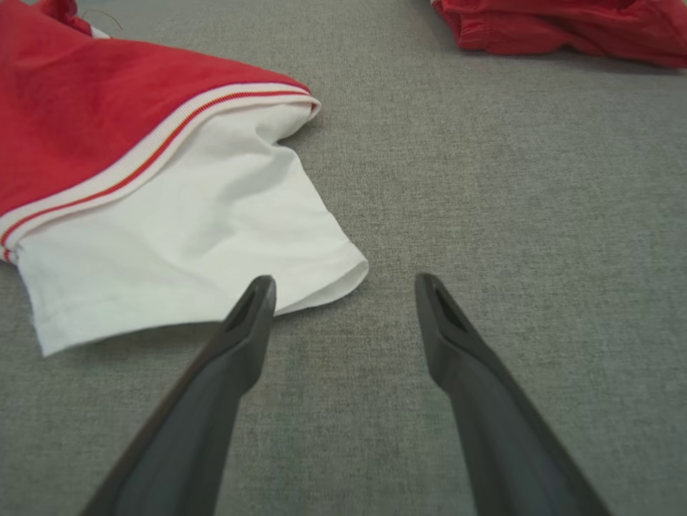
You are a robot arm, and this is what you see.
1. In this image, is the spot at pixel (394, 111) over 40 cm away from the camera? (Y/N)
N
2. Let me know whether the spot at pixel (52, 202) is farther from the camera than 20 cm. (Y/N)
N
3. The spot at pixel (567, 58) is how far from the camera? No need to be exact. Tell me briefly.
About 21 cm.
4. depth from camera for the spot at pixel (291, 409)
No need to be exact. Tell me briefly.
Roughly 12 cm from the viewpoint.
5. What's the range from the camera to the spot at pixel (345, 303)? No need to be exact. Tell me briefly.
Estimated at 13 cm.
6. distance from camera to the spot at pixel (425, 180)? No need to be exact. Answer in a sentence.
I'd estimate 16 cm.
